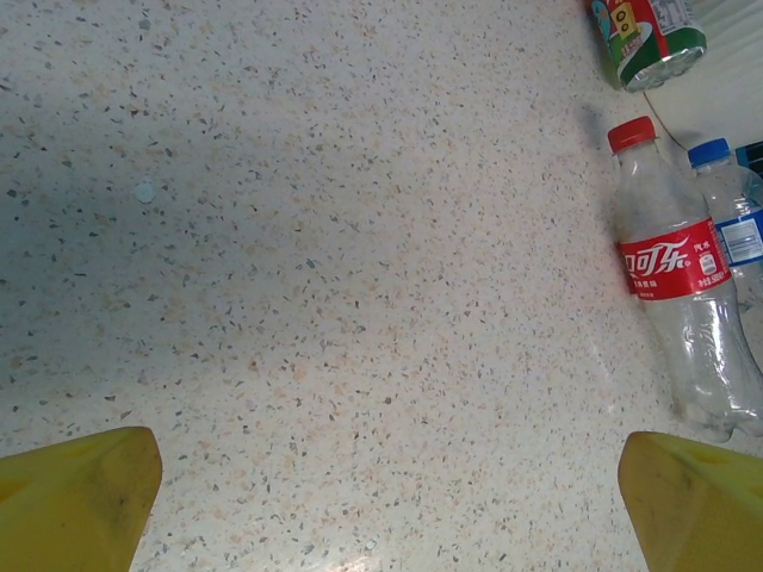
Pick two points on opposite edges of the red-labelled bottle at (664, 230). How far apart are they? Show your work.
Actual size ≈ 23.3 cm
Opposite edges: (628, 123), (733, 430)
Size in the image = √((733 - 628)² + (430 - 123)²) = 324 px
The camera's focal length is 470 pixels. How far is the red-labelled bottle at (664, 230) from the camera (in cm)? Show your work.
Depth = focal length · actual size / size in the image = 470 · 23.3 / 324 = 33.8 cm
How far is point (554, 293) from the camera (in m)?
0.306
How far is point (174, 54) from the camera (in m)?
0.191
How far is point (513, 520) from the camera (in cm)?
25.1
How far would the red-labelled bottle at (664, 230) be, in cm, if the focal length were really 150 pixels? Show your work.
Depth = focal length · actual size / size in the image = 150 · 23.3 / 324 = 10.8 cm
